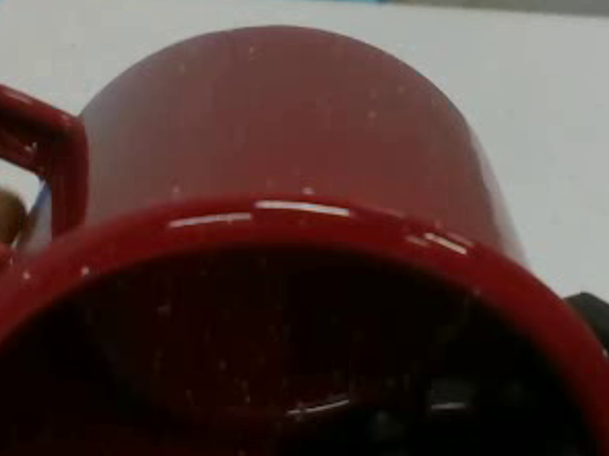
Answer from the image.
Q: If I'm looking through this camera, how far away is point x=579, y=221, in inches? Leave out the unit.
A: 21.2
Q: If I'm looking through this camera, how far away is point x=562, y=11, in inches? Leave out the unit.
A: 44.7
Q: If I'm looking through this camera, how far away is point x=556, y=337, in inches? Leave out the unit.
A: 5.5
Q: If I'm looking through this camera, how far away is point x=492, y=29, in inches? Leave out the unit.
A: 24.4
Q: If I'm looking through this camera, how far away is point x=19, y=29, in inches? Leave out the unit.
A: 27.8
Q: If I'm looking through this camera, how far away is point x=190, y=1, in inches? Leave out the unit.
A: 27.1
